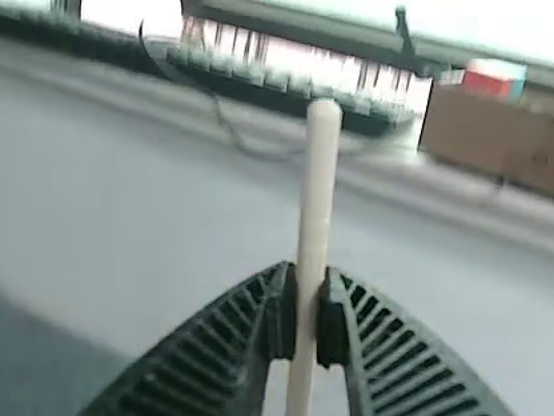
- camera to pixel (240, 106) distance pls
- It's roughly 47.1 cm from the lens.
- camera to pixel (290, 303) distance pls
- It's roughly 12.6 cm from the lens.
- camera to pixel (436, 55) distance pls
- It's roughly 74.3 cm from the lens.
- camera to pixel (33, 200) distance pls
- It's roughly 64.6 cm from the lens.
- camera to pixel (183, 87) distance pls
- It's roughly 48.8 cm from the lens.
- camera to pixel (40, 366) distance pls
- It's roughly 58.9 cm from the lens.
